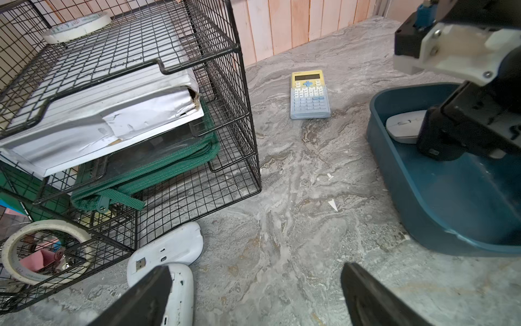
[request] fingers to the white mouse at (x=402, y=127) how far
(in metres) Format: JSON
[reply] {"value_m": 0.346}
